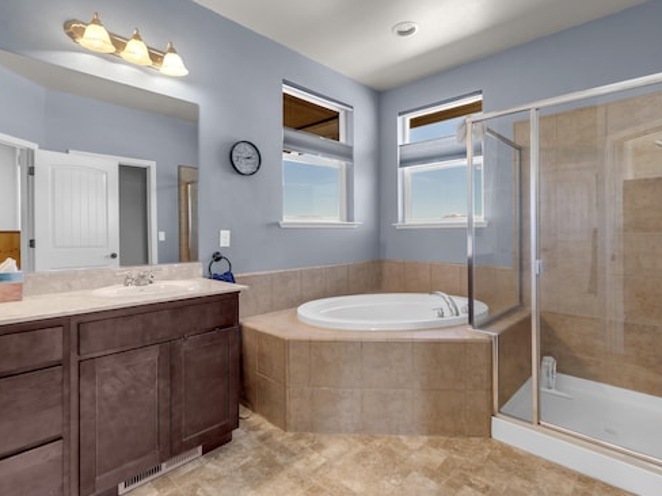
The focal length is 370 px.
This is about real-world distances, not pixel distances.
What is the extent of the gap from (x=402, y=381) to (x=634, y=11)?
2.81m

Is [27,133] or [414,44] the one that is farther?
[414,44]

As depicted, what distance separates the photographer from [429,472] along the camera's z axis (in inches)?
71.1

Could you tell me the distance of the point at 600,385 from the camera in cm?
233

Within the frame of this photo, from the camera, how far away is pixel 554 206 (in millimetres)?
2227

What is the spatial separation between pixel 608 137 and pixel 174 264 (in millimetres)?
2786

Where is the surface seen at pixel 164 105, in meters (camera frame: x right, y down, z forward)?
(-1.03, -0.89, 2.22)

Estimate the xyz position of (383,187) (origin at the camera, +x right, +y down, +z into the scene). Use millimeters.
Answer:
(540, -628, 3741)

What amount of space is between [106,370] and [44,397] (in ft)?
0.70

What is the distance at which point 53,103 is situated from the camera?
1818 mm

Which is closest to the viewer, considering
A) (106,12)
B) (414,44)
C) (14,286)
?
(14,286)

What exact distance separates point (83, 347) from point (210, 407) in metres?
0.70

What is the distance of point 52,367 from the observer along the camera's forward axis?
142cm

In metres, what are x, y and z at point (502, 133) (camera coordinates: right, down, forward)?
(1.13, -0.76, 2.38)

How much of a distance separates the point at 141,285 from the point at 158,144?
852 millimetres

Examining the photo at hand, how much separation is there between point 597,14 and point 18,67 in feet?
11.3

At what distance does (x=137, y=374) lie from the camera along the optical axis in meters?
1.64

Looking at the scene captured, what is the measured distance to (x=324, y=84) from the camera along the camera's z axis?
3.19 metres

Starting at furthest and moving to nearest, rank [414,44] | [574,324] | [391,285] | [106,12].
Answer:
[391,285], [414,44], [574,324], [106,12]

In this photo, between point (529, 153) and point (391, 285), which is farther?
point (391, 285)

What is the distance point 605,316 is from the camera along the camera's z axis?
234cm

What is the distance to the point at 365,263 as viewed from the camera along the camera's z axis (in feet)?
11.9
